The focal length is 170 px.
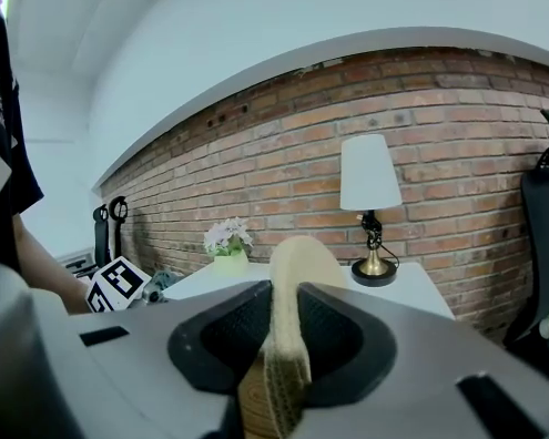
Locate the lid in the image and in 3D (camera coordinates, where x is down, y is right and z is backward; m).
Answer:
[290, 310], at (0.063, 0.010, -0.109)

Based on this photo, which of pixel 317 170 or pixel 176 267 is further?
pixel 176 267

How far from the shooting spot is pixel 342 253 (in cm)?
56.1

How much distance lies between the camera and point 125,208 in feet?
3.58

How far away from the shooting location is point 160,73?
570 millimetres

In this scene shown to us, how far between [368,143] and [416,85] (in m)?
0.33

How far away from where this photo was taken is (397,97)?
367 millimetres

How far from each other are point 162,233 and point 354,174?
1.18 metres

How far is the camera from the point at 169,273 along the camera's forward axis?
0.97 m

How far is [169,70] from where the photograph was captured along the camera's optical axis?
54.3 centimetres

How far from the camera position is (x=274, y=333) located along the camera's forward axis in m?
0.11

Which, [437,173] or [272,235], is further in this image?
[272,235]

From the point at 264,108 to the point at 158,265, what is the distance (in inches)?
52.25

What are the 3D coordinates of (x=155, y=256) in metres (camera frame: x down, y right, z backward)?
(0.303, -0.916, -1.154)

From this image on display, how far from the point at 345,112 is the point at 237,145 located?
43.3 centimetres

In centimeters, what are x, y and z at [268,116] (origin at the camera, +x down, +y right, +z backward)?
(-38.6, -2.4, -56.3)

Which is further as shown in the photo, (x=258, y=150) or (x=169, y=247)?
(x=169, y=247)

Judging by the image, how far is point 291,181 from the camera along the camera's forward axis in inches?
22.96
